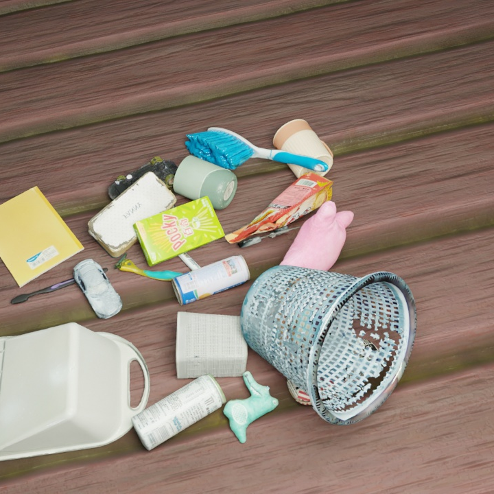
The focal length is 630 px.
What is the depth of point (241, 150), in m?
1.232
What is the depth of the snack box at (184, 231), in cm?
118.0
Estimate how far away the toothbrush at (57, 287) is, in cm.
118.5
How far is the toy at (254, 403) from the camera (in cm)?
100.8
